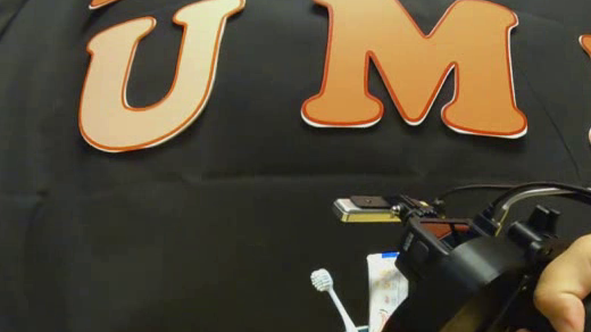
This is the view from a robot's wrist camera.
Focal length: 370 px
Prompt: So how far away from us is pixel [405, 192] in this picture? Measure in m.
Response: 0.534 m

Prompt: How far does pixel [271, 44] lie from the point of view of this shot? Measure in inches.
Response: 22.9 in

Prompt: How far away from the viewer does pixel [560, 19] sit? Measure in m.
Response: 0.588 m

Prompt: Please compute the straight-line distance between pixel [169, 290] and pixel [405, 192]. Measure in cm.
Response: 41.0 cm

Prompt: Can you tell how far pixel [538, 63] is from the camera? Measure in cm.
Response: 55.9 cm

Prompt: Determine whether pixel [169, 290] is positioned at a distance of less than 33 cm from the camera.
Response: no

